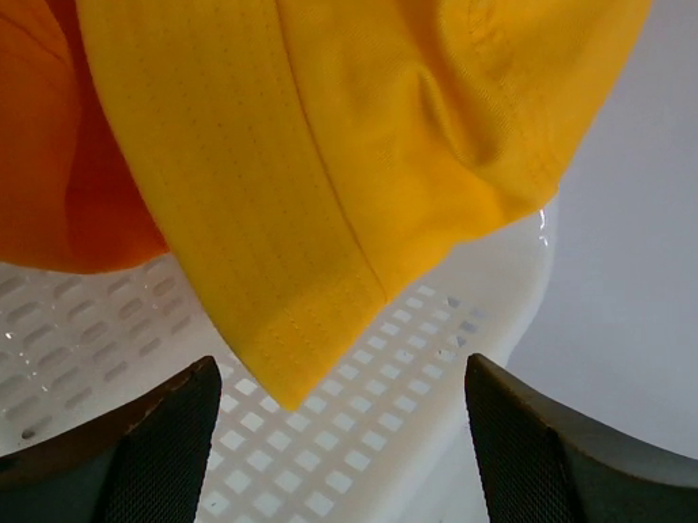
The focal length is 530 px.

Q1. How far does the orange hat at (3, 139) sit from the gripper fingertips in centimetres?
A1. About 9.4 centimetres

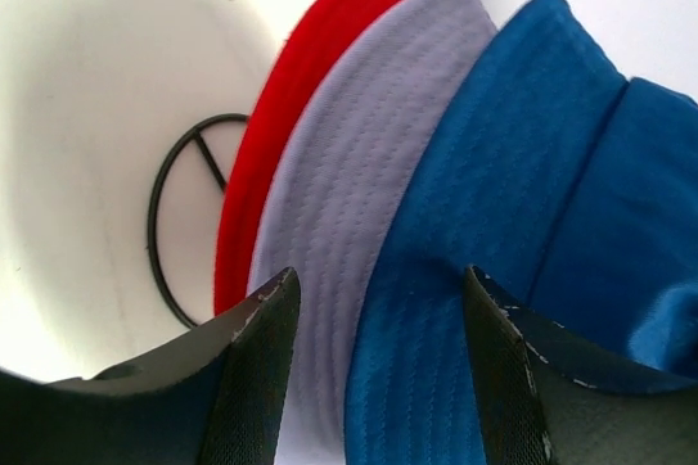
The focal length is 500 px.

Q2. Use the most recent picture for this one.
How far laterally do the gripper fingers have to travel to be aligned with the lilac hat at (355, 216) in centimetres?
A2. Left: 0.7 centimetres

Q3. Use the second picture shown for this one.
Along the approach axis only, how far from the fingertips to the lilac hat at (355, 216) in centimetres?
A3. About 2.2 centimetres

